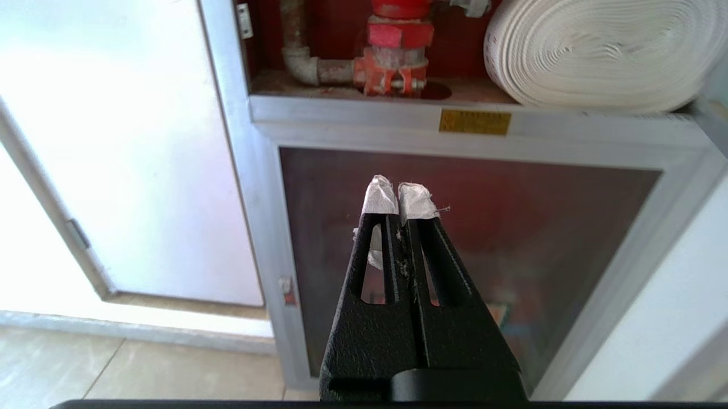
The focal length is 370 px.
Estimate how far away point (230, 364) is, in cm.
122.2
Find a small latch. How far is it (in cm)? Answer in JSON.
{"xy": [288, 290], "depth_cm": 74.7}
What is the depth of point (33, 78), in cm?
76.7
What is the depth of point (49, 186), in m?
0.951
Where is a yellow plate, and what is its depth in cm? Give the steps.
Position in the image: (474, 121)
Edge pixels: (439, 119), (510, 124)
Span in pixels = sqrt((510 - 439)^2 + (124 - 119)^2) = 71 px
Physical span: about 9.3 cm
Depth = focal length * physical span / span in pixels = 370 * 9.3 / 71 = 48.5 cm
